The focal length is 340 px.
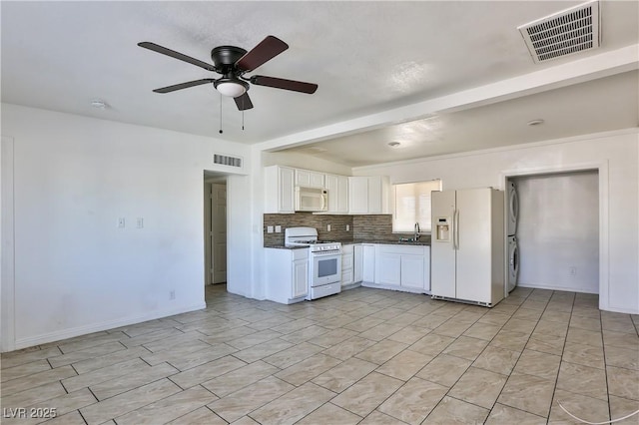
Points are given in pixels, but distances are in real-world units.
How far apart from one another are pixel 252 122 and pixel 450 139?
283 cm

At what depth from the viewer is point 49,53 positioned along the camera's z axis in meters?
2.41

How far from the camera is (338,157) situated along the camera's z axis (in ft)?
20.6

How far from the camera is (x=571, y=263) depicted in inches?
229

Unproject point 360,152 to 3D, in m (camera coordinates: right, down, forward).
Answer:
(0.72, -1.05, 5.80)

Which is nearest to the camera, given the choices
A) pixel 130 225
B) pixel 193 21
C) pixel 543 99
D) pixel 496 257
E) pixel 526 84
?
pixel 193 21

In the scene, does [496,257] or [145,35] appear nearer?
[145,35]

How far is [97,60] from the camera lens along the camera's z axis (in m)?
2.52

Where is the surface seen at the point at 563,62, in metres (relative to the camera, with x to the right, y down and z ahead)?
(1.87, -1.15, 2.56)

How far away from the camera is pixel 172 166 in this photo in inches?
181

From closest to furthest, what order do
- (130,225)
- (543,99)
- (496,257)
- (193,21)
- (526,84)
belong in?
(193,21)
(526,84)
(543,99)
(130,225)
(496,257)

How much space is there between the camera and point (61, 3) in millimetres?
1857

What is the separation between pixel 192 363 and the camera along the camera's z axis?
9.96 ft

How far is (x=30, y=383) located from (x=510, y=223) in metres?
6.50

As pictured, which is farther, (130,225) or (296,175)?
(296,175)

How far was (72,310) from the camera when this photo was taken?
3.75m

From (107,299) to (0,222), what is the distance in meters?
1.32

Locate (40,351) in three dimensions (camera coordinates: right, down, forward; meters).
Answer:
(-2.79, 1.39, 3.35)

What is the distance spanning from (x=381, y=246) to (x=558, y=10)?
457cm

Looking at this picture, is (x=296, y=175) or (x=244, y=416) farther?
(x=296, y=175)

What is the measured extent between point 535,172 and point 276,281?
440 cm

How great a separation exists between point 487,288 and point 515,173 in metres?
1.98

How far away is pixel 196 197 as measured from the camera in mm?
4828
